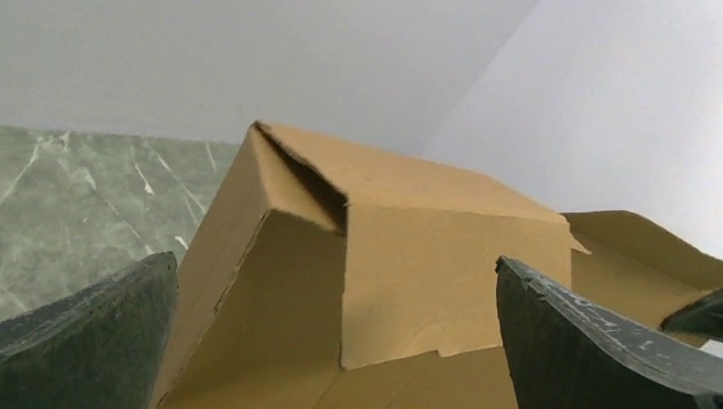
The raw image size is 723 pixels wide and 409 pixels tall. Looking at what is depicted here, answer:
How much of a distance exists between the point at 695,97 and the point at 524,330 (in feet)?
2.908

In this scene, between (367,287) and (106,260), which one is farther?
(106,260)

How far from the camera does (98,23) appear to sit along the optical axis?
1.712ft

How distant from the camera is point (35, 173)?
498mm

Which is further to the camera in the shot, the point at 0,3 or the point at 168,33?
the point at 168,33

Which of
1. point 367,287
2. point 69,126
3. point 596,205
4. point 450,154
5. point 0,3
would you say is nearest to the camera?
point 367,287

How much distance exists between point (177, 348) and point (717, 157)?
2.792 ft

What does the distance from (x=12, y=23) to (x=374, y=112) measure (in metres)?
0.555

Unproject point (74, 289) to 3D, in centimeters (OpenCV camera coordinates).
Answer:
(-22.6, 6.7, 42.9)

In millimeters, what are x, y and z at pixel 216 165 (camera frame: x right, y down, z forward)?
(-181, -49, 684)

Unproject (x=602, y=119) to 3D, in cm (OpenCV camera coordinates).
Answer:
(40.5, -14.4, 92.4)

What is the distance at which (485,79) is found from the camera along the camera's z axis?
41.34 inches

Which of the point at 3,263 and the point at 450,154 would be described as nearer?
the point at 3,263

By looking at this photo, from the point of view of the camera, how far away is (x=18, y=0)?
46.4 centimetres

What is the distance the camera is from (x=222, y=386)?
0.330 meters

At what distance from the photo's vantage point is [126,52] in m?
0.560

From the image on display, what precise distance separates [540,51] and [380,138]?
326 mm

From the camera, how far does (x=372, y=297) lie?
19.7 cm

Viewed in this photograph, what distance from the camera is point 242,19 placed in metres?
0.623

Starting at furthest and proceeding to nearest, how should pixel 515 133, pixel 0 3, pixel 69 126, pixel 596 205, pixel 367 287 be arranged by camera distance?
pixel 515 133
pixel 596 205
pixel 69 126
pixel 0 3
pixel 367 287

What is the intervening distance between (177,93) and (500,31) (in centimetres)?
61.0

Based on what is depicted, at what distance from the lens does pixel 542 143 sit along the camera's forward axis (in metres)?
0.985

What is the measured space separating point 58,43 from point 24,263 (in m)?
0.216
